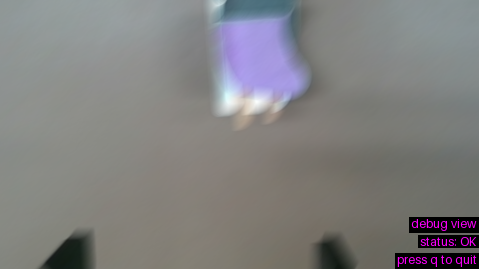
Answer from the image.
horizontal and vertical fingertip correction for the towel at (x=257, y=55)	right 4.7 cm and up 10.9 cm
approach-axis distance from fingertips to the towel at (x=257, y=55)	33.6 cm
